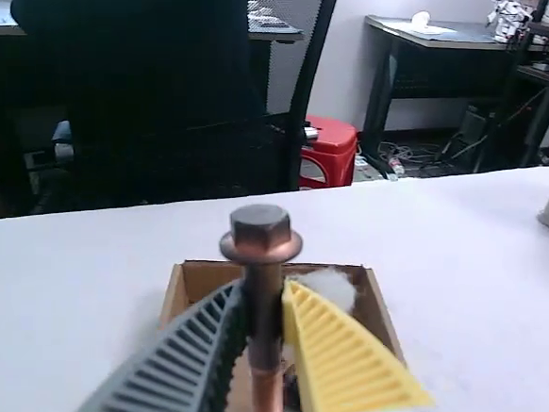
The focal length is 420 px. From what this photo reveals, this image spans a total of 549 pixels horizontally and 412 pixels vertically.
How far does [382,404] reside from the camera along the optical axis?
8.3cm

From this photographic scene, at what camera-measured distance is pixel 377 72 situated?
2253mm

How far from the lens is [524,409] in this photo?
31.2 centimetres

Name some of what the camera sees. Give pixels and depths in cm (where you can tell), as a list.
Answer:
- white tuft [328,285]
- copper bolt [255,238]: 11.2 cm

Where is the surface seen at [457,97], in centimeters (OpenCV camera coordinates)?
(100.4, -59.6, 235.0)

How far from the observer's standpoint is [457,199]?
1.912 feet

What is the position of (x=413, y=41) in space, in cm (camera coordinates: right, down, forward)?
(60.0, -71.2, 184.8)

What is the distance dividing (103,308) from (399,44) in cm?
208.6

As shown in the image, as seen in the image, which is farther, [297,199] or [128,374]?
[297,199]

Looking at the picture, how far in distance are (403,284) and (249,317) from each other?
0.33 m

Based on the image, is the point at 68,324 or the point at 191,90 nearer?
the point at 68,324

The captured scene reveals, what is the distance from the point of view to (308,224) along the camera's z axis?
0.51 metres

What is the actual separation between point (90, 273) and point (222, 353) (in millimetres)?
370

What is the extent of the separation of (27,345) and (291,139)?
705 millimetres

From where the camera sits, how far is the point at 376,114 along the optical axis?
227.9 cm

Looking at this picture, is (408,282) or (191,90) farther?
(191,90)

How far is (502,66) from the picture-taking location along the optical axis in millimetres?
2288

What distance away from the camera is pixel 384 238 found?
48.8 centimetres
